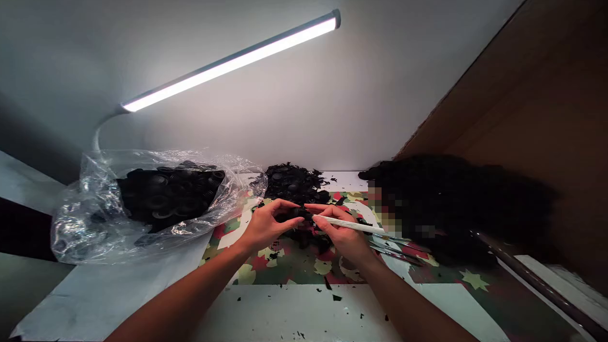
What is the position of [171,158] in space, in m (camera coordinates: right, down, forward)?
(-0.332, -0.041, 0.336)

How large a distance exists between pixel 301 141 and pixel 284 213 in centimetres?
39.1

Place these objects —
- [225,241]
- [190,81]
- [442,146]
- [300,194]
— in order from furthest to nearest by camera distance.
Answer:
1. [442,146]
2. [300,194]
3. [225,241]
4. [190,81]

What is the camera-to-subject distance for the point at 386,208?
18.67 inches

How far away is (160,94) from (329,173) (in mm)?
538

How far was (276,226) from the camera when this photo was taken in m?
0.269

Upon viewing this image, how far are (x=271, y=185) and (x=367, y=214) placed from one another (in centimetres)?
29.8

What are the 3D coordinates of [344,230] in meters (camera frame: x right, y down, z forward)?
(0.066, 0.132, 0.266)

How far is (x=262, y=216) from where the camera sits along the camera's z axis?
27.0cm

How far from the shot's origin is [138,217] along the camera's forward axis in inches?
11.21

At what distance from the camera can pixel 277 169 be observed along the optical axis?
51.3 centimetres

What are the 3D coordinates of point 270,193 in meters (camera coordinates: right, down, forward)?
(-0.109, 0.093, 0.471)

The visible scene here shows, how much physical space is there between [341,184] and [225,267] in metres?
0.433

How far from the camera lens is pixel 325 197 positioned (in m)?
0.461

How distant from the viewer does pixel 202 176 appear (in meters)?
0.379

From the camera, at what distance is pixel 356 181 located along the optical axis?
57.3 centimetres

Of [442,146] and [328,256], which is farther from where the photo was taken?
[442,146]

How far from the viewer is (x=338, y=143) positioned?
2.027 ft

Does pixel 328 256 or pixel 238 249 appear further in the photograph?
pixel 328 256

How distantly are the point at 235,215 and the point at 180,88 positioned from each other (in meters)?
0.349

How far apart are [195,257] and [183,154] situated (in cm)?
33.4

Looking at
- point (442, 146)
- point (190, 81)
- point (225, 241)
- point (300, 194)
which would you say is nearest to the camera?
point (190, 81)
